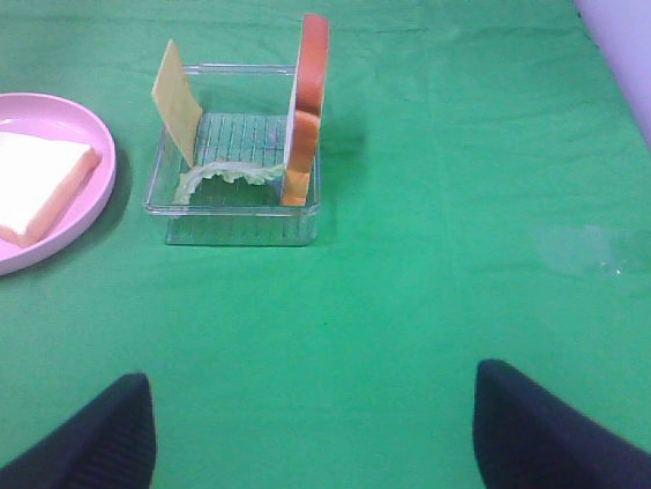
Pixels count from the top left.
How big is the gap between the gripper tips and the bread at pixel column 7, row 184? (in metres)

0.428

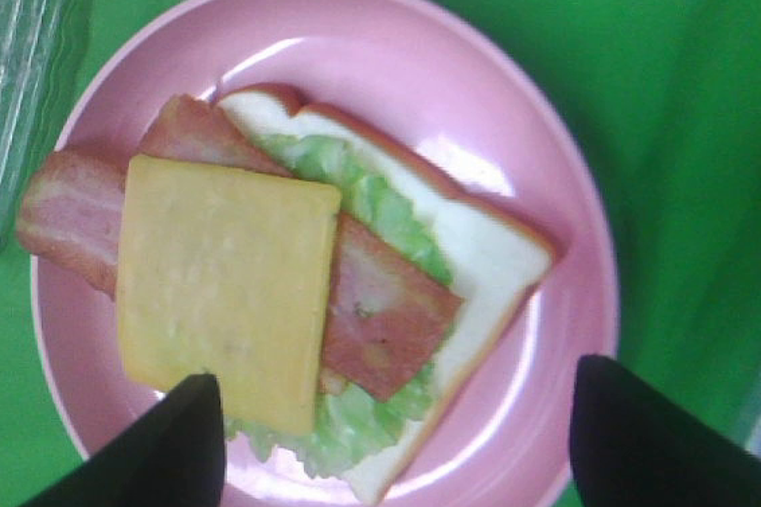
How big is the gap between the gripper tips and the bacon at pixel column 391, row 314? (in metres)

0.096

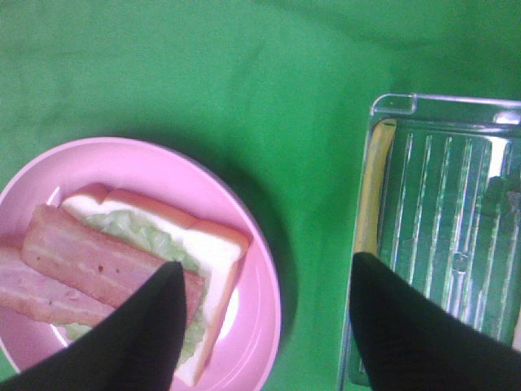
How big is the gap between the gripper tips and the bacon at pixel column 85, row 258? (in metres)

0.188

